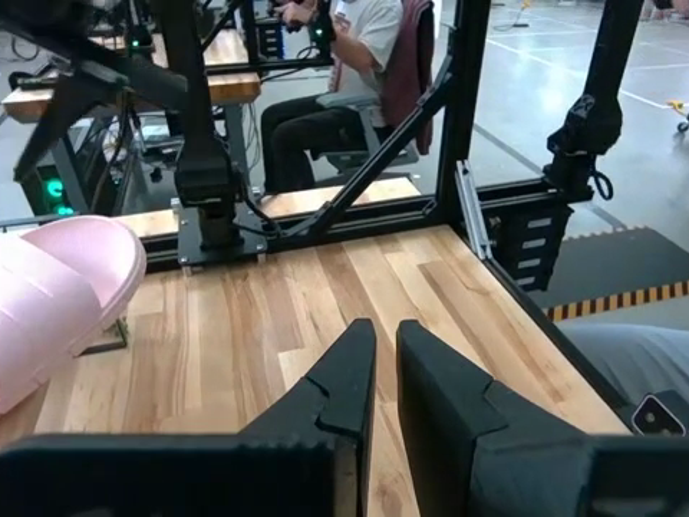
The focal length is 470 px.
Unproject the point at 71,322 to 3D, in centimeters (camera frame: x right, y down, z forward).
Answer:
(-22.3, 5.2, 37.8)

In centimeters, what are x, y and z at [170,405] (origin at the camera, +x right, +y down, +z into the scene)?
(-18.4, 15.5, 48.9)

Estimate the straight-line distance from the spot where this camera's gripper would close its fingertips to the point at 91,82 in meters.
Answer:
0.320

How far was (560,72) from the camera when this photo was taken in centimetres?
449.6

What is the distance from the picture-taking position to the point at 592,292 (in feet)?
6.603

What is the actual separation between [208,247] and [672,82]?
16.934 ft

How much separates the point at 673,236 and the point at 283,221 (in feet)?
8.194

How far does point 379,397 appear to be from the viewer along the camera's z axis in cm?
49.5

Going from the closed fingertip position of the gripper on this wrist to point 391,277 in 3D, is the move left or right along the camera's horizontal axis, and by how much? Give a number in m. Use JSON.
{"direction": "right", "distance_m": 0.055}

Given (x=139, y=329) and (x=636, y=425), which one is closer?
(x=636, y=425)

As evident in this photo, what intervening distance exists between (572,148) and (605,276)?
1553mm

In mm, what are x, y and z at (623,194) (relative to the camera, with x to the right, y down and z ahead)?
(1718, -393, 2827)

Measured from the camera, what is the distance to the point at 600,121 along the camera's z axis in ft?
2.468

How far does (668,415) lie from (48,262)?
1.839 ft

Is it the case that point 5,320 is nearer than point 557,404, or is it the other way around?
point 5,320

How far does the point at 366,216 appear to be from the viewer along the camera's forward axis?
777 millimetres

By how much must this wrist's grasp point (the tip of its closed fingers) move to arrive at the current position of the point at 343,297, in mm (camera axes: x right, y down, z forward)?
(-12, 33, 520)

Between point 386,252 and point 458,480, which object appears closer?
point 458,480

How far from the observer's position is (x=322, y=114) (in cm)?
207.3

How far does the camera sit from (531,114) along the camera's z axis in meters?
3.602

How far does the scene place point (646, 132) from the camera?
3636 mm

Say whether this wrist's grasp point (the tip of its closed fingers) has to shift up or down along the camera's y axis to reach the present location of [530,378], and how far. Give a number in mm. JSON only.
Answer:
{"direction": "down", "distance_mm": 113}

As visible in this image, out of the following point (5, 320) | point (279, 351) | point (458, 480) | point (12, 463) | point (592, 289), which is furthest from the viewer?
point (592, 289)

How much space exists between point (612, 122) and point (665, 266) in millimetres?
1789

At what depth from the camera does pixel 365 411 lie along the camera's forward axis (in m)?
0.068

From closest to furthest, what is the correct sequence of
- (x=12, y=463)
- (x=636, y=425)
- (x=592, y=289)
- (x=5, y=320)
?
(x=12, y=463) → (x=5, y=320) → (x=636, y=425) → (x=592, y=289)

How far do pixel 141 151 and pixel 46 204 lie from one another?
0.774 m
